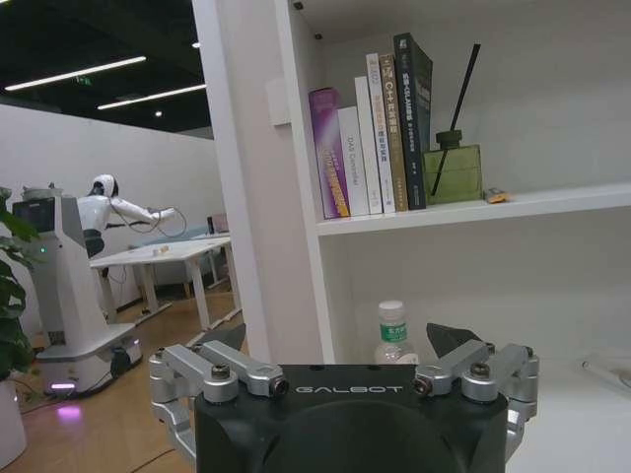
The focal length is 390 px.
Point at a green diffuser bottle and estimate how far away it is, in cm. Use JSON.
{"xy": [458, 177], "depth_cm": 63.7}
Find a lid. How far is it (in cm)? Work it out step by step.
Location: (390, 309)
Endpoints: (379, 310), (404, 310)
Size in the image = 404 - 379 = 25 px
Physical size ≈ 4.0 cm
Depth = focal length · physical size / size in the image = 390 · 4.0 / 25 = 62.4 cm
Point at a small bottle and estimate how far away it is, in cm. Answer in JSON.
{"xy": [392, 350], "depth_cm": 60.9}
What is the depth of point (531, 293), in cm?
76.2
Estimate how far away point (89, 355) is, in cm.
245.5
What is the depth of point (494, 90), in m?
0.714
